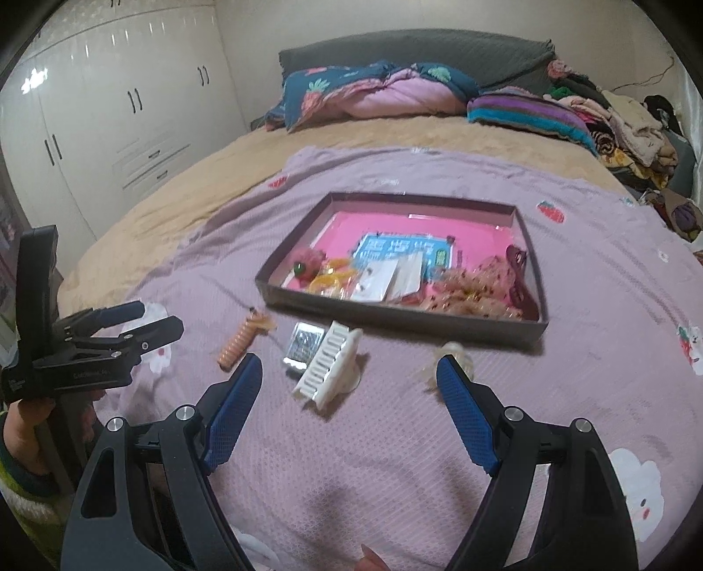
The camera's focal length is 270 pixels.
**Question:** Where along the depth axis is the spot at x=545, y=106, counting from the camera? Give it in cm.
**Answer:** It's roughly 71.6cm from the lens.

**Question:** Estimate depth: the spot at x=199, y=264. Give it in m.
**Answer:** 0.409m.

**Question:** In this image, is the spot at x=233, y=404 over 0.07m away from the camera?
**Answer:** yes

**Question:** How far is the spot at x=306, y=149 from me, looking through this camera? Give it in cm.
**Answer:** The camera is 70.4cm from the spot at x=306, y=149.

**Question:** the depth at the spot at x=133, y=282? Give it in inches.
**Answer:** About 16.3in from the camera.

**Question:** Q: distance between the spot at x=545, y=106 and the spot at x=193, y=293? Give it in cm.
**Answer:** approx 137.2cm

